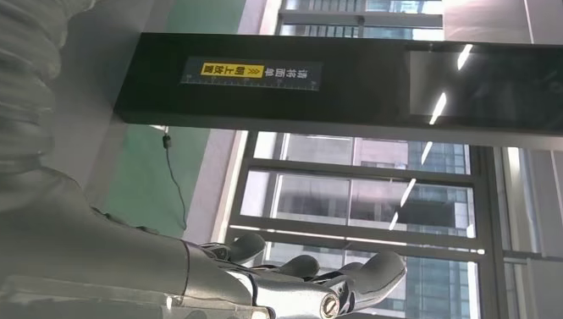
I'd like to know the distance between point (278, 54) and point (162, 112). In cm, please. 19.3
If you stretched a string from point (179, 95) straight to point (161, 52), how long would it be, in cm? 8.9
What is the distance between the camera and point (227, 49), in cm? 57.6
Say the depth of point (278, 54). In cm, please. 56.1
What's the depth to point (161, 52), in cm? 58.8
